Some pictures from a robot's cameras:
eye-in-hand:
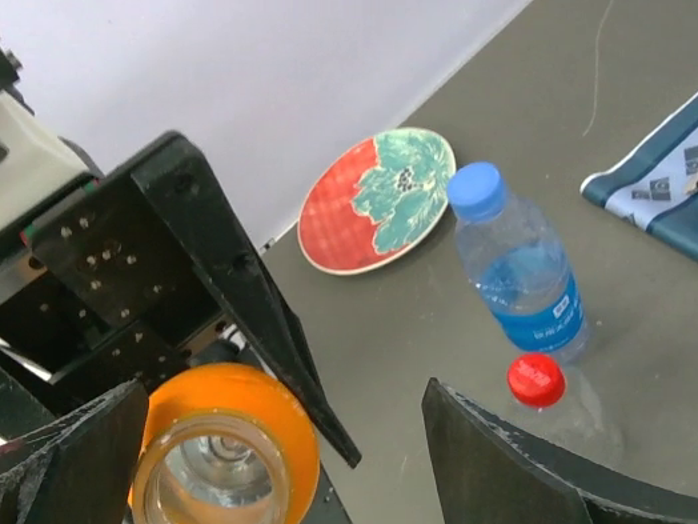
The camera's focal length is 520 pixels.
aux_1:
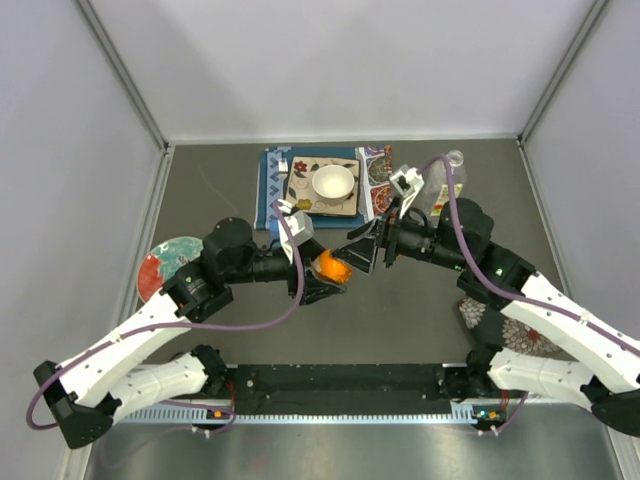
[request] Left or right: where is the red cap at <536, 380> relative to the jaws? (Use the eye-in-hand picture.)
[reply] right
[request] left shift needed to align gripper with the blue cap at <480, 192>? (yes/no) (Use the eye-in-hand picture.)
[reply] no
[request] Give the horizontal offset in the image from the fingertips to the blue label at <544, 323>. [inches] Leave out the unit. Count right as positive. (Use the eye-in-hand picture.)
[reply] 7.3
